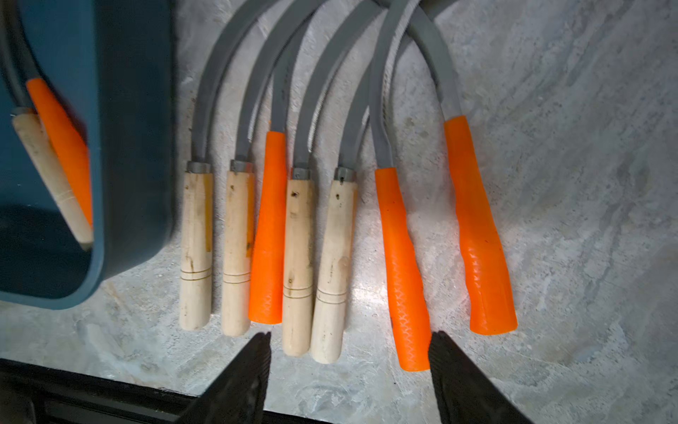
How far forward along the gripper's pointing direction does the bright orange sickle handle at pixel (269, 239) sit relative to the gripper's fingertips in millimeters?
About 94 millimetres.

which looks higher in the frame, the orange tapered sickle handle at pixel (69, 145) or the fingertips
The orange tapered sickle handle at pixel (69, 145).

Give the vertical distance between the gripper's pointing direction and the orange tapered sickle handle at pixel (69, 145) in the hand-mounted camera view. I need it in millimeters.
42 millimetres up.

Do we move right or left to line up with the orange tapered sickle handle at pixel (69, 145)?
Left.

